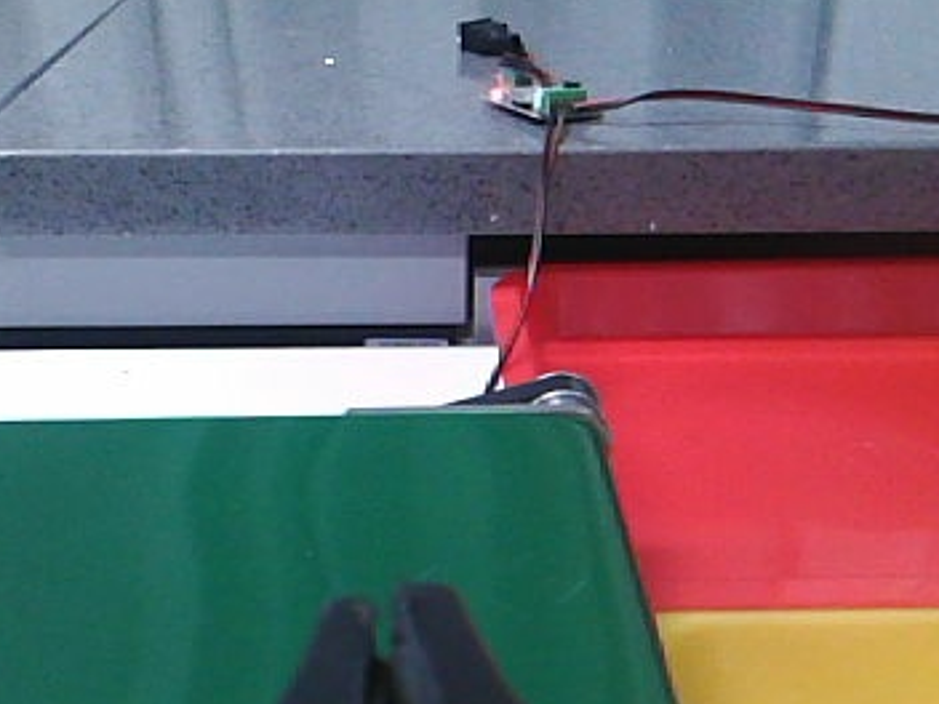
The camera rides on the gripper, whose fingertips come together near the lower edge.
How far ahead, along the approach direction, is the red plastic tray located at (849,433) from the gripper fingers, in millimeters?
380 millimeters
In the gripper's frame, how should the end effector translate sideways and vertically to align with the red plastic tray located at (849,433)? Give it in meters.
0.182 meters to the right; 0.148 meters down
